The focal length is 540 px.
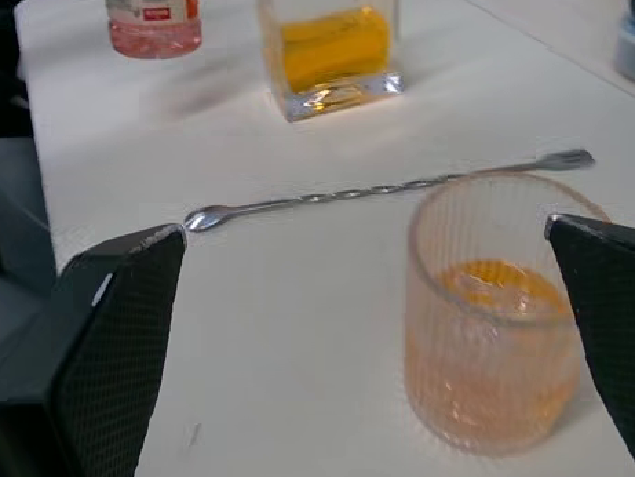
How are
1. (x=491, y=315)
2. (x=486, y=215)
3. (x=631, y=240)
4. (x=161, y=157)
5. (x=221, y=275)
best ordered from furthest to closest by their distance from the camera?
1. (x=161, y=157)
2. (x=221, y=275)
3. (x=486, y=215)
4. (x=491, y=315)
5. (x=631, y=240)

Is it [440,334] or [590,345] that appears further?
[440,334]

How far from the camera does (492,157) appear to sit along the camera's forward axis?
0.34m

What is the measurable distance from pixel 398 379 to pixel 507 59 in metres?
0.29

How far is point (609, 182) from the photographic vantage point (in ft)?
1.04

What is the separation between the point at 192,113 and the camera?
1.312ft

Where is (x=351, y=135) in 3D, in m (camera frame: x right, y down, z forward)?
(0.024, -0.071, 0.369)

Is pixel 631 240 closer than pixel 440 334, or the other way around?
pixel 631 240

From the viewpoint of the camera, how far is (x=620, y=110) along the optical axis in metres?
0.36

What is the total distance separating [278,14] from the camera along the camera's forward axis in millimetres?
333

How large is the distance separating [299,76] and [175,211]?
0.12 metres

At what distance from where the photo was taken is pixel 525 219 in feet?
0.67

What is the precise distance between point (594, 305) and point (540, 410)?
12.2 cm

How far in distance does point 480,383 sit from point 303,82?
24.9cm

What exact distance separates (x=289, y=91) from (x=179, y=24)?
0.278ft

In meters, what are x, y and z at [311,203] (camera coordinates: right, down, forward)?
(-0.003, -0.022, 0.326)

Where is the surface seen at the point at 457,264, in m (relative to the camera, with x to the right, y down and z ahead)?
(0.055, 0.010, 0.215)

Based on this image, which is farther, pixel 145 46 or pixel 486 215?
pixel 145 46

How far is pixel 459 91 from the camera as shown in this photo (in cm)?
39.3

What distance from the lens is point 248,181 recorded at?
0.34 metres

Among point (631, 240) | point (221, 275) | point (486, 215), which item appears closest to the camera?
point (631, 240)

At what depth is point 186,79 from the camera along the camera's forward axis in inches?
16.99

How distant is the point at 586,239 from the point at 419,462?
160 millimetres
